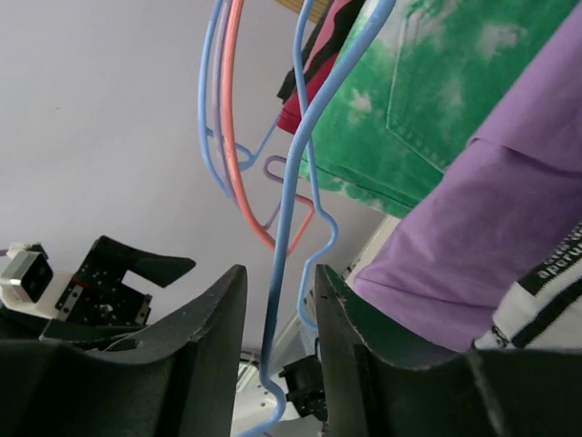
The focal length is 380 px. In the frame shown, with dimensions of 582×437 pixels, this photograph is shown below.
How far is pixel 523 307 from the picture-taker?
0.142 metres

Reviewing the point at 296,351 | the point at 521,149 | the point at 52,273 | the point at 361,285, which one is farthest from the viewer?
the point at 296,351

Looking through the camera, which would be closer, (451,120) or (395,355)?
(395,355)

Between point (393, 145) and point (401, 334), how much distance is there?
206mm

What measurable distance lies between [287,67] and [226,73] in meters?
0.449

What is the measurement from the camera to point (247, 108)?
676mm

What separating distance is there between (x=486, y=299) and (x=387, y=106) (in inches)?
5.54

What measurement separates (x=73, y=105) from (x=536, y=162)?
663mm

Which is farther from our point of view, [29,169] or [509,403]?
[29,169]

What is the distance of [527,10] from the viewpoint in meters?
0.231

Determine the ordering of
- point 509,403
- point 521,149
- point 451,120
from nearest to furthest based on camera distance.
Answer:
1. point 509,403
2. point 521,149
3. point 451,120

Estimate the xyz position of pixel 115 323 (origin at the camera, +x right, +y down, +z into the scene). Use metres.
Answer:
(-0.206, 0.123, 0.436)

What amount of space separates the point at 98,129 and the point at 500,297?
25.51 inches

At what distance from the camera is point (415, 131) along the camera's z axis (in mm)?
261

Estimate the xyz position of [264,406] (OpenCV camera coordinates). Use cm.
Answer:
(-4.4, 30.7, 60.8)

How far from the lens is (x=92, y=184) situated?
2.257 ft

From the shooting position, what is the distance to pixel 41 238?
72.3cm

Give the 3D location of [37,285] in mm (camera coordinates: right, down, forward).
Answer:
(-264, 70, 385)

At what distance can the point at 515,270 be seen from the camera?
224 millimetres

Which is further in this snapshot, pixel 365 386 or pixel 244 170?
pixel 244 170

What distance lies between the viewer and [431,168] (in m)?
0.274

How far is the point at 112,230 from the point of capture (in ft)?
2.448

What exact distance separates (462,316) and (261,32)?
21.69 inches
